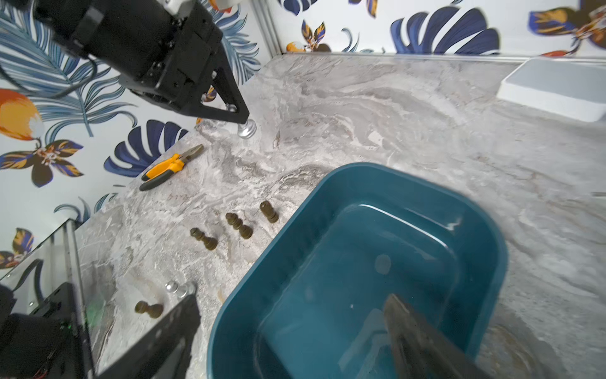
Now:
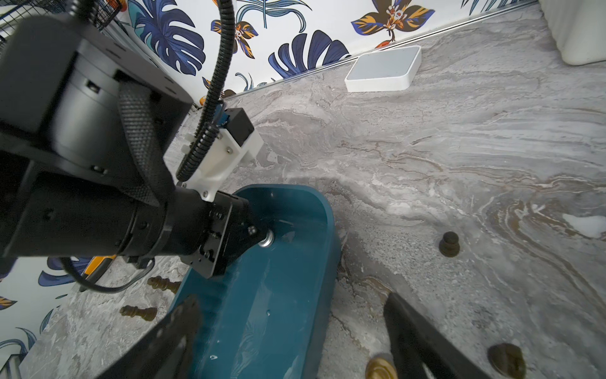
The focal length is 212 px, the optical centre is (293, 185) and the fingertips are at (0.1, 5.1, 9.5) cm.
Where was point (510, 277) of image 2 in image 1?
out of view
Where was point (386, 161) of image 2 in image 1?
[545, 201]
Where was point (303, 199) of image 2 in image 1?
[429, 199]
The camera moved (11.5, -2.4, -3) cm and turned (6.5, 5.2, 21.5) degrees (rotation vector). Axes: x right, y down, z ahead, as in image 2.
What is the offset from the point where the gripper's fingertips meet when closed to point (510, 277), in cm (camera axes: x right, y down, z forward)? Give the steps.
Same point in image 1: out of view, so can't triangulate
Depth by eye ≈ 16.8 cm
Right of the camera ≈ 17.3 cm
Down from the camera ≈ 6.8 cm
Offset = (right, down, depth) − fingertips = (17.3, 6.8, 16.8) − (0.1, 5.1, 9.5) = (17.2, 1.7, 7.3) cm
Between the fingers? no
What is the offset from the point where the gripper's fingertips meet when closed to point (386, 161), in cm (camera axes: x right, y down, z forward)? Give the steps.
Same point in image 1: (545, 201)
Lens distortion: small
Without the rotation = (545, 201) rotated by (-6.5, -5.2, -21.5) degrees = (495, 141)
Shift in x = 495 − 386 = 109 px
Pixels from centre = 495 − 293 = 202 px
Depth = (focal length × move right − pixels from centre × move ahead) / shift = (212 × 11.5 − 202 × (-3)) / 109 = (2438 − (-606)) / 109 = 3044 / 109 = 27.9 cm
Right of the camera ≈ 12.2 cm
Down from the camera ≈ -2.9 cm
Offset = (right, down, depth) − fingertips = (12.2, -2.9, 27.9) − (0.1, 5.1, 9.5) = (12.1, -8.0, 18.4) cm
Between the fingers? no
